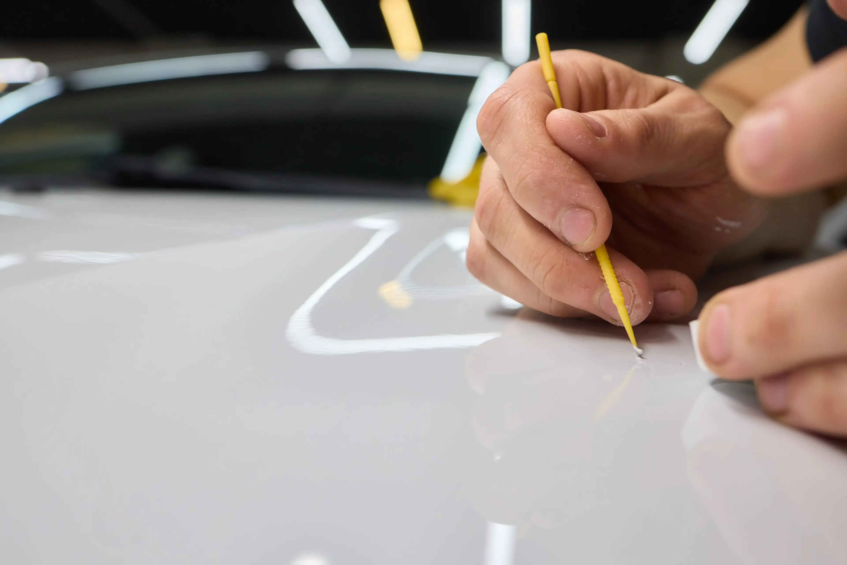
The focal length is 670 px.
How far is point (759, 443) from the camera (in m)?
0.15
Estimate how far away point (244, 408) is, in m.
0.16
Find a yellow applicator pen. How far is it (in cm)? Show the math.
Location: (601, 249)
Edge pixels: (538, 36), (639, 356)
Size in pixels = sqrt((639 - 538)**2 + (356 - 36)**2) = 336 px
Physical size ~ 9.7 cm
Depth = focal length * physical size / size in pixels = 670 * 9.7 / 336 = 19.3 cm
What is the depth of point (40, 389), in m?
0.16
